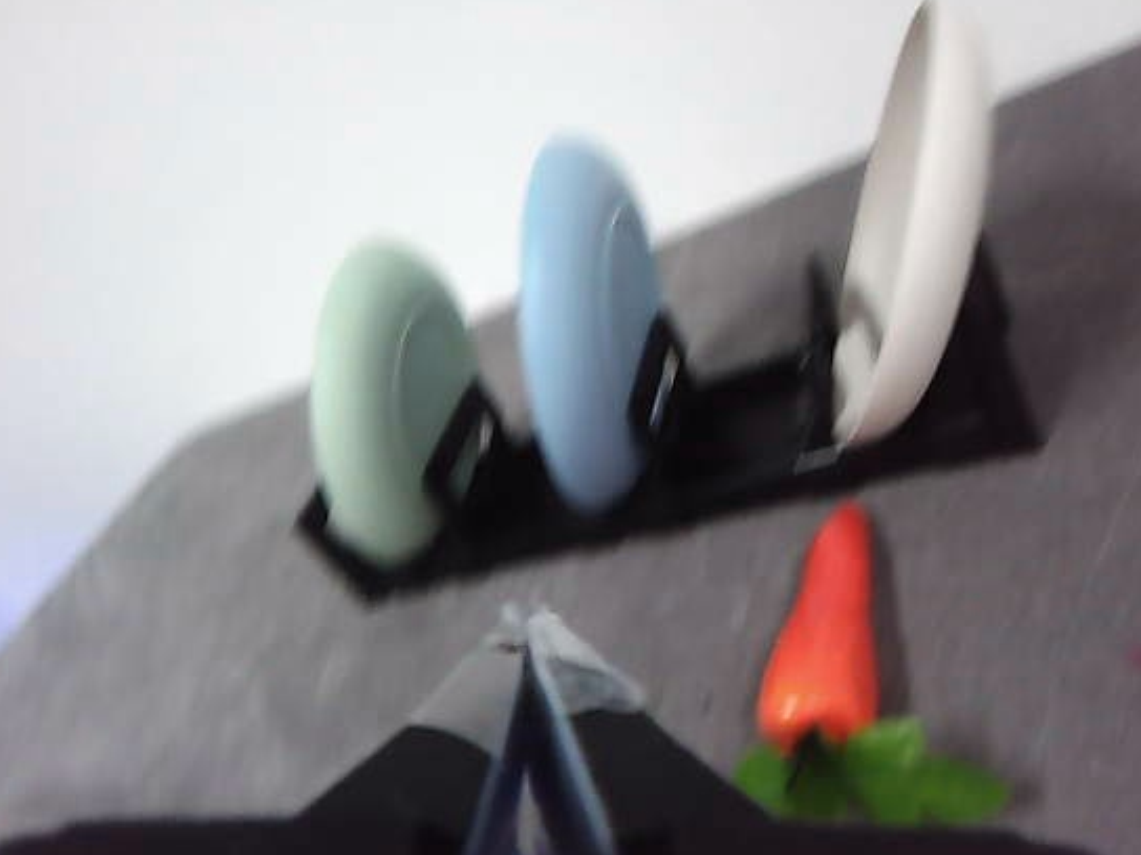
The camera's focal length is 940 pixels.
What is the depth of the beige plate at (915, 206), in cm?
37.7
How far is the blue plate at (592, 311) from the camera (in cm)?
46.6
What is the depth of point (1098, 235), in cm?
49.9
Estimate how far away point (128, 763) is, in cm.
62.3
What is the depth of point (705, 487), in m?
0.488
